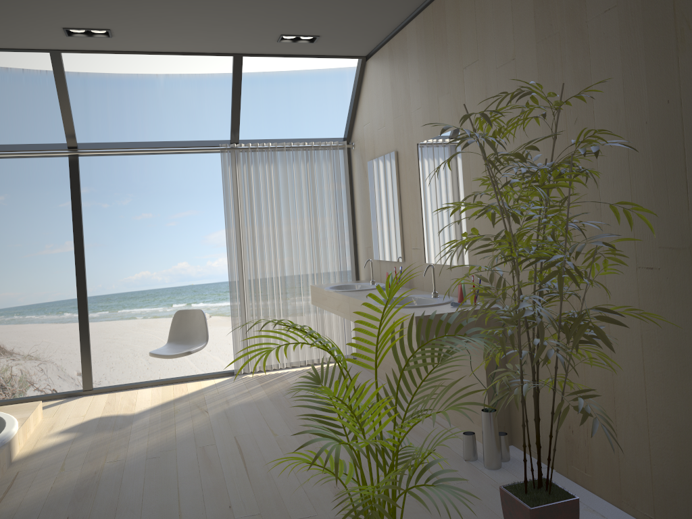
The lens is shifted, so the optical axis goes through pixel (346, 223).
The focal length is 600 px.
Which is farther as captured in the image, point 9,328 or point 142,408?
point 9,328

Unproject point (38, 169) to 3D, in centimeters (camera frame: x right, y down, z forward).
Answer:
(-726, -127, 1411)

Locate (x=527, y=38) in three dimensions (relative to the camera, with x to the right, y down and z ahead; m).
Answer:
(0.90, -0.92, 2.97)

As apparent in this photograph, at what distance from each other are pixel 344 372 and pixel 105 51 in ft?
10.8

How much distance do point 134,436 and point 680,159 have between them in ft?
11.6

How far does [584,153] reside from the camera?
1904mm

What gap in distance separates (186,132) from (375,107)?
442 inches

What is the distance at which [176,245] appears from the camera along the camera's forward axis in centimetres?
1523

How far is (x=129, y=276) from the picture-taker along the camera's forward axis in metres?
14.9

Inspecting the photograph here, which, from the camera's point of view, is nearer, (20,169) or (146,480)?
(146,480)

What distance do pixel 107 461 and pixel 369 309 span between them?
181cm

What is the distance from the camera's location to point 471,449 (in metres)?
3.15

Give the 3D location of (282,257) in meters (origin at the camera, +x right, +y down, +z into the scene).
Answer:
(-0.59, 0.31, 5.50)

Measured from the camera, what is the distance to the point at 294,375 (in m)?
5.31

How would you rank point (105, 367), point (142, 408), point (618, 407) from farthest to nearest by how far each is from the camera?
point (105, 367)
point (142, 408)
point (618, 407)

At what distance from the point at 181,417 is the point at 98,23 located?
278 cm

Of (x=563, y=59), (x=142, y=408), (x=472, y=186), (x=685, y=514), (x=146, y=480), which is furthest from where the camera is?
(x=142, y=408)

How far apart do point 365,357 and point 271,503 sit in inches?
54.7

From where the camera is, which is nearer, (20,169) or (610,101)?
(610,101)

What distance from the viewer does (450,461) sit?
3168 millimetres

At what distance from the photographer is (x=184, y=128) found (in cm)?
1534

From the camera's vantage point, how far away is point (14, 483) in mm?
3261

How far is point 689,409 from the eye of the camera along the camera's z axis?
217 cm
